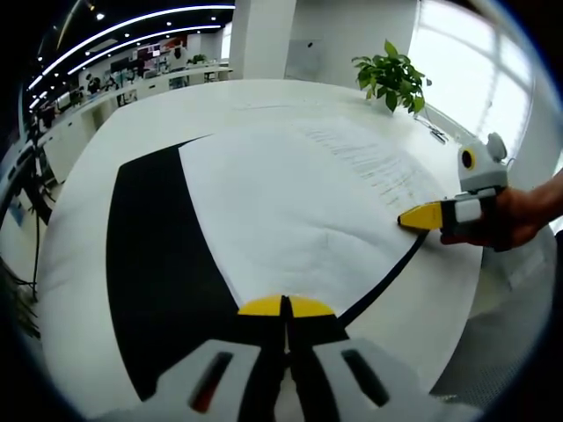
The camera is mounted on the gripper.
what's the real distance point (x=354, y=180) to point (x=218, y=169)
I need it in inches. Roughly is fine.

7 inches

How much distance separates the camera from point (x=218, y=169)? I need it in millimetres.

215 millimetres

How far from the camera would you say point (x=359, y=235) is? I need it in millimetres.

163 millimetres

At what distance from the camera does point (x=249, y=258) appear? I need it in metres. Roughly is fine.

0.14 metres

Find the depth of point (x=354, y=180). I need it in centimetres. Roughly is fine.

22 centimetres

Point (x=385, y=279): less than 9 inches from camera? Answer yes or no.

yes

